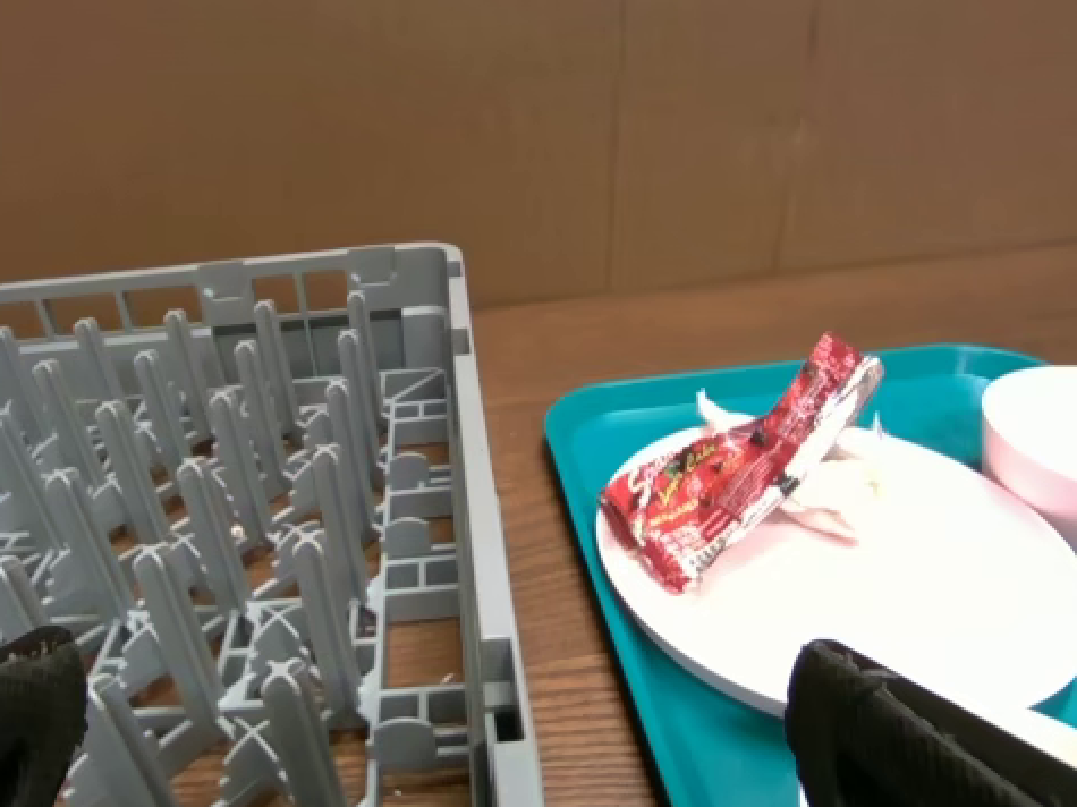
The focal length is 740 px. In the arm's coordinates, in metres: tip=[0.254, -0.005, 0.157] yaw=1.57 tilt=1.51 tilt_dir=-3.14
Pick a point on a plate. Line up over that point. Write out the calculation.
Plate: pixel (939, 590)
Where the gripper would land: below the picture
Gap right in the picture ≈ 0.195 m
Gap up in the picture ≈ 0.159 m
Picture right, in the arm's axes = (cos(yaw), sin(yaw)) = (cos(1.57), sin(1.57)) = (0.001, 1.000)
Picture up, in the arm's axes = (-sin(yaw), cos(yaw)) = (-1.000, 0.001)
Move = gap right · picture right + gap up · picture up = 0.195 · (0.001, 1.000) + 0.159 · (-1.000, 0.001) = (-0.159, 0.195) m
Target = tip + move = (0.254, -0.005) + (-0.159, 0.195) = (0.095, 0.190) m
Distance to move = √((-0.159)² + 0.195²) = 0.252 m
Lined up before moving (within 0.02 m)? 0.252 ≥ 0.02, so no
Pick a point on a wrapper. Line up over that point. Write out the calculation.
Wrapper: pixel (744, 461)
Where the gripper would land: below the picture
Gap right in the picture ≈ 0.126 m
Gap up in the picture ≈ 0.204 m
Picture right, in the arm's axes = (cos(yaw), sin(yaw)) = (cos(1.57), sin(1.57)) = (0.001, 1.000)
Picture up, in the arm's axes = (-sin(yaw), cos(yaw)) = (-1.000, 0.001)
Move = gap right · picture right + gap up · picture up = 0.126 · (0.001, 1.000) + 0.204 · (-1.000, 0.001) = (-0.204, 0.126) m
Target = tip + move = (0.254, -0.005) + (-0.204, 0.126) = (0.050, 0.121) m
Distance to move = √((-0.204)² + 0.126²) = 0.240 m
Lined up before moving (within 0.02 m)? 0.240 ≥ 0.02, so no
